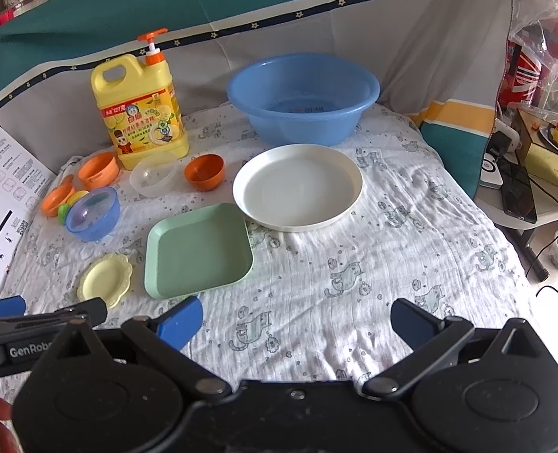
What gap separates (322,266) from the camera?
33.6 centimetres

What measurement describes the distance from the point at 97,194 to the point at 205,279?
27.7cm

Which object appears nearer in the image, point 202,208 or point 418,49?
point 202,208

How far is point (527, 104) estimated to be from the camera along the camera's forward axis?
559 mm

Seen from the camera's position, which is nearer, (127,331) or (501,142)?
(127,331)

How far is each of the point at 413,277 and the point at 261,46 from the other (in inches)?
21.60

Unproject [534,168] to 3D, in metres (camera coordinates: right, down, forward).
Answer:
(0.563, -0.132, 0.453)

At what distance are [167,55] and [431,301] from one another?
0.70 meters

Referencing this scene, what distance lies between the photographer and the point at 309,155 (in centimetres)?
48.6

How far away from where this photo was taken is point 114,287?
13.67 inches

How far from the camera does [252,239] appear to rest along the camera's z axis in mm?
381

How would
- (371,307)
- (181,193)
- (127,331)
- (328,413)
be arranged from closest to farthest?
(328,413), (127,331), (371,307), (181,193)

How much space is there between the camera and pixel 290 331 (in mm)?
287

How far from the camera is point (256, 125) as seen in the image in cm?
49.2

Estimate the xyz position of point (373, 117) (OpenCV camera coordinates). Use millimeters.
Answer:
(196, -231, 561)

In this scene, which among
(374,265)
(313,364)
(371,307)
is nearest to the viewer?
(313,364)

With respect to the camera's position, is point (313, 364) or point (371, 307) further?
point (371, 307)

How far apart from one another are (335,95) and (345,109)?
0.633 feet

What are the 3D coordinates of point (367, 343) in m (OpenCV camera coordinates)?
(0.087, 0.117, 0.266)

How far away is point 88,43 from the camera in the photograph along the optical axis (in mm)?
492

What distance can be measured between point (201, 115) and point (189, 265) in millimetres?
380

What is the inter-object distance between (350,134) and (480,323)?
38.9 cm

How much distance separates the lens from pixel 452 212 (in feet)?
1.22
